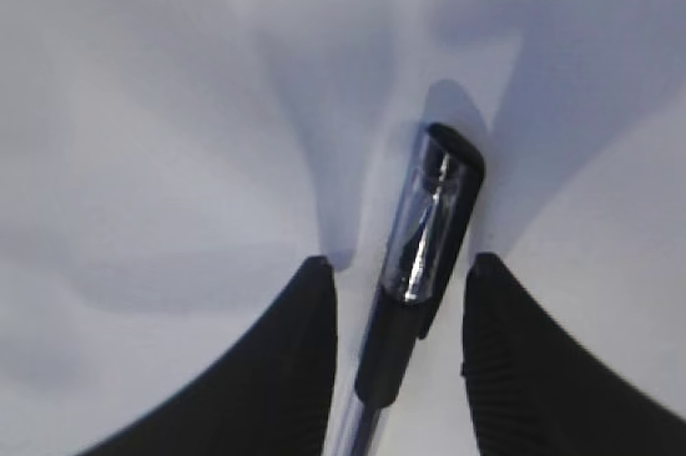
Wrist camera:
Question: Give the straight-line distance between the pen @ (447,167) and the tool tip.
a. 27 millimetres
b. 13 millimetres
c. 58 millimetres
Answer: a

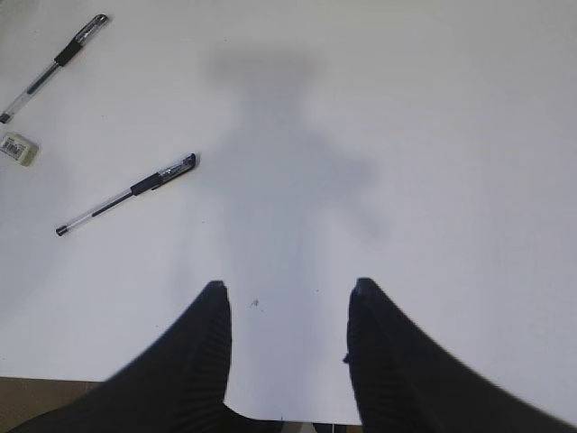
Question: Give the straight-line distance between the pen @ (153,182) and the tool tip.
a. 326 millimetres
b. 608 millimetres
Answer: a

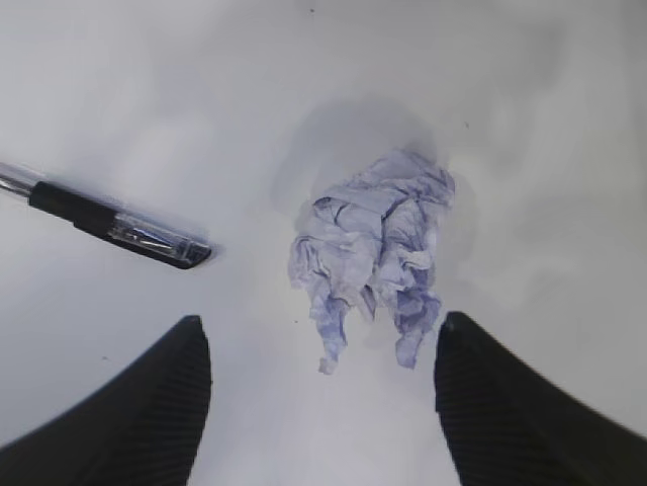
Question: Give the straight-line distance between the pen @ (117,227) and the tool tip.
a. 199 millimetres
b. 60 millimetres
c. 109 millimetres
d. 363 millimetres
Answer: c

